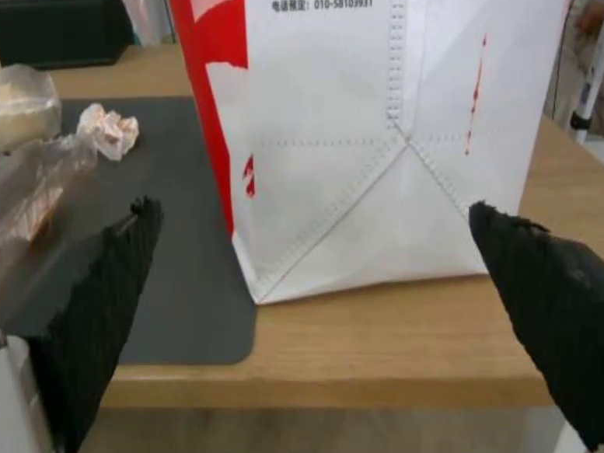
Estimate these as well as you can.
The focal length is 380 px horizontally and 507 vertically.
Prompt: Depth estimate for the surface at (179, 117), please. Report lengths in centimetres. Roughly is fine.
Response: 53 centimetres

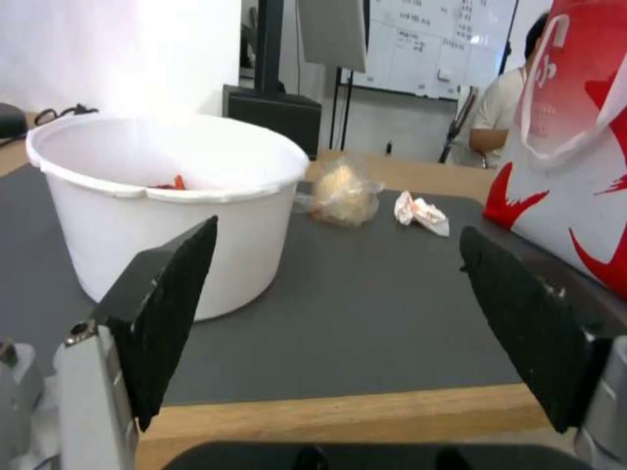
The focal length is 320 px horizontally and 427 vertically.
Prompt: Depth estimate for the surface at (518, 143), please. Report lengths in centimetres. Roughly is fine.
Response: 50 centimetres

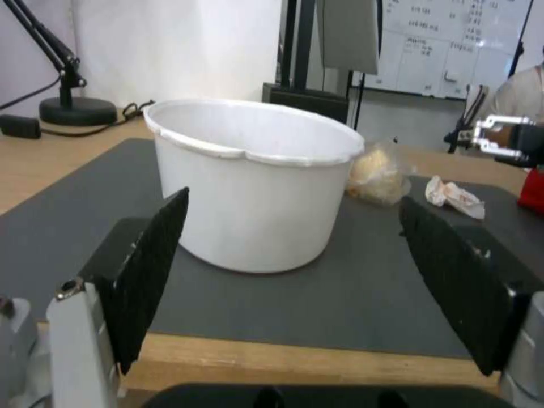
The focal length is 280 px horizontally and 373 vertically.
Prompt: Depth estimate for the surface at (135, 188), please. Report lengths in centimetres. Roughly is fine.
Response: 36 centimetres

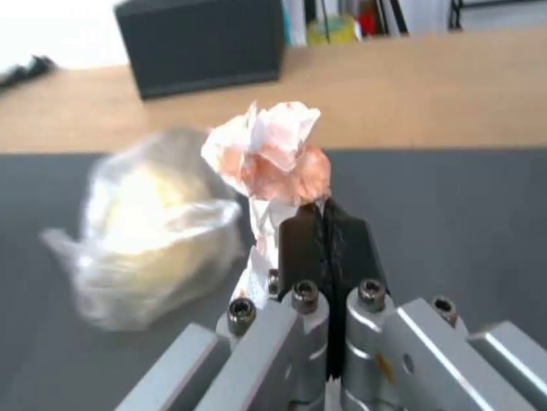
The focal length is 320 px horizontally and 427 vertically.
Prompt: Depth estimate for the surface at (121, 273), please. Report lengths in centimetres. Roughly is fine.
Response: 17 centimetres

